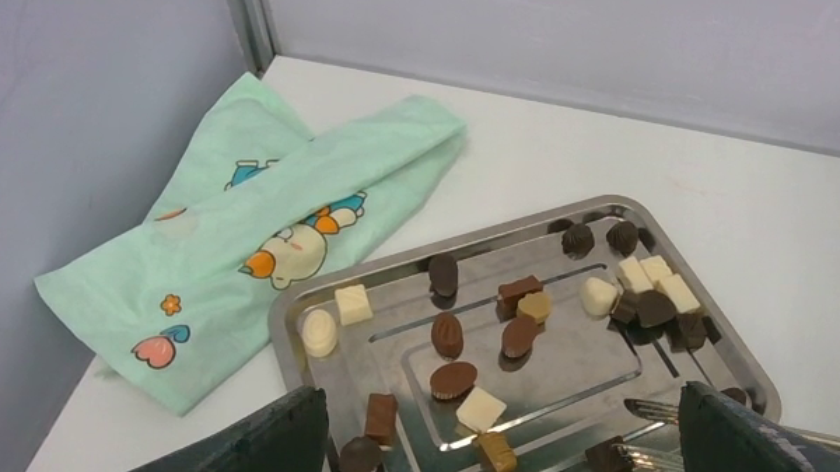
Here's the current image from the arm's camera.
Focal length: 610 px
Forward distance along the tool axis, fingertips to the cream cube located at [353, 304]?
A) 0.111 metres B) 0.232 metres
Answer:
B
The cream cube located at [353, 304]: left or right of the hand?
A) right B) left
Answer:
B
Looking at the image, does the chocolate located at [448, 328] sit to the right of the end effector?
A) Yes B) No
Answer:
B
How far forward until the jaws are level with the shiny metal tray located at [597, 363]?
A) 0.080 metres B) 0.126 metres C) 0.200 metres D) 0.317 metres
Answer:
C
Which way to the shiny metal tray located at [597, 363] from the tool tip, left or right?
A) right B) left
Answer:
A
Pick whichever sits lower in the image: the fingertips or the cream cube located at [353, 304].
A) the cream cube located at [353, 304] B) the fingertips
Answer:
B
